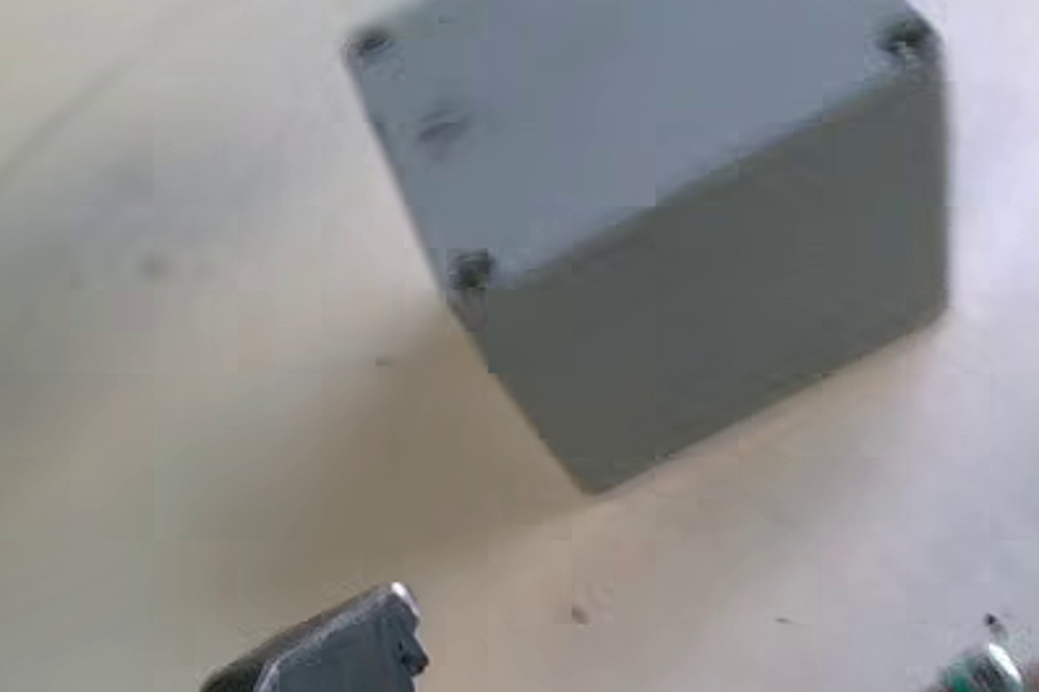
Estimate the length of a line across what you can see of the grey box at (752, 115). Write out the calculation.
Physical size ≈ 7.9 cm
Edge pixels: (442, 278), (925, 25)
Size in the image = √((925 − 442)² + (278 − 25)²) = 545 px
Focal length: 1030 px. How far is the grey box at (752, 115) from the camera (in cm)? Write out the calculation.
Depth = focal length × physical size ÷ size in the image = 1030 × 7.9 ÷ 545 = 14.9 cm
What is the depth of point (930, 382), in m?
0.182
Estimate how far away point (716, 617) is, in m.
0.172
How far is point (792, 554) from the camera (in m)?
0.174
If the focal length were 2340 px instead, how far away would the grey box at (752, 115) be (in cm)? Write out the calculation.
Depth = focal length × physical size ÷ size in the image = 2340 × 7.9 ÷ 545 = 33.9 cm
